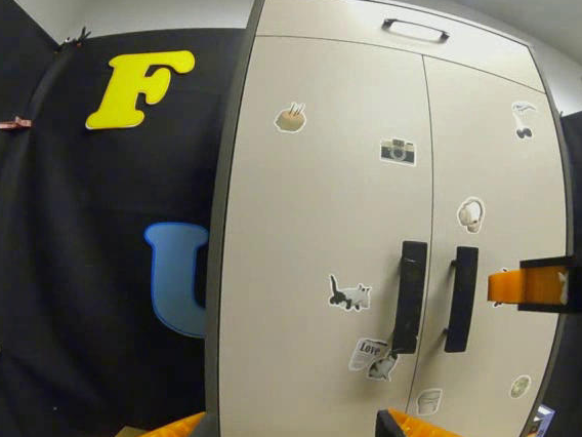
Of point 68,101 and the cabinet located at 348,196, which lies nearer to the camera?
=> The cabinet located at 348,196.
Of point 472,427 and point 173,237, which lies nearer to the camera?
=> Point 472,427.
Of point 416,291 and point 51,172, which lies nearer to the camera?
=> Point 416,291.
I want to know how far point 113,313 is from the camera. A rough figure will do.
=> Roughly 696 millimetres.
Taking 2000 millimetres as the threshold, is point 66,70 beyond it from the camera? Yes or no?
=> No.
Give an estimate of the distance between the cabinet located at 348,196 and point 416,291. A rough figure will do.
=> Roughly 148 millimetres.
Next, the distance between point 113,313 and point 472,427. A rough figure will do.
=> Roughly 811 millimetres.
In the actual world, point 51,172 is how far from point 173,237? A rough figure will do.
=> Roughly 424 millimetres.
